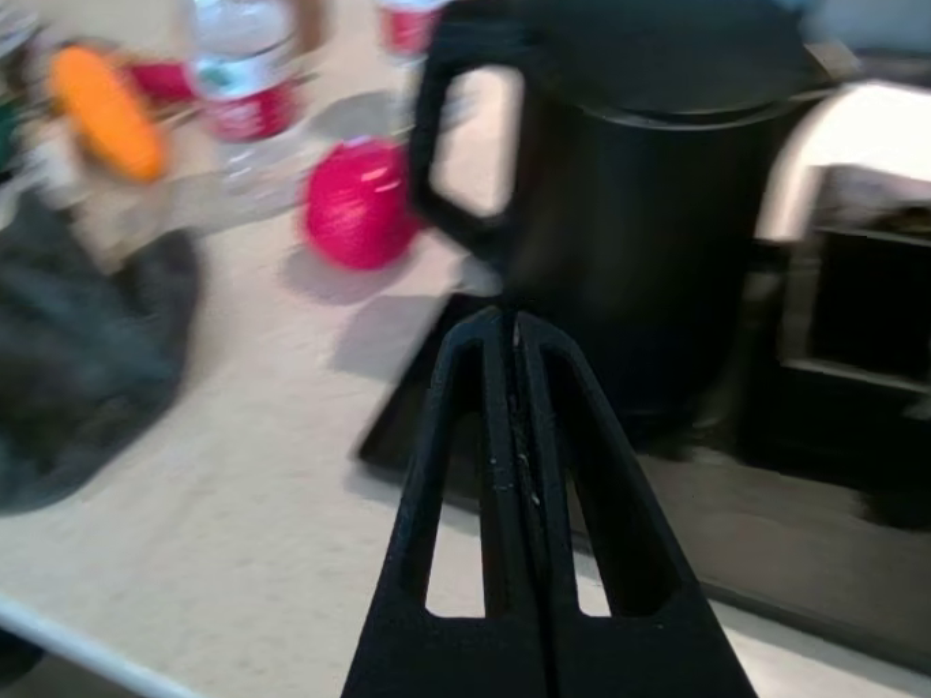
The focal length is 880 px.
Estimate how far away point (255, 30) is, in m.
0.500
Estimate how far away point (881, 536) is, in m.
0.420
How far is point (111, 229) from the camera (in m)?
0.585
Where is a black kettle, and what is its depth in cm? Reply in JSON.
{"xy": [676, 79], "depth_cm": 34.8}
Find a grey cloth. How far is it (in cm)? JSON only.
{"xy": [27, 345], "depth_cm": 49.6}
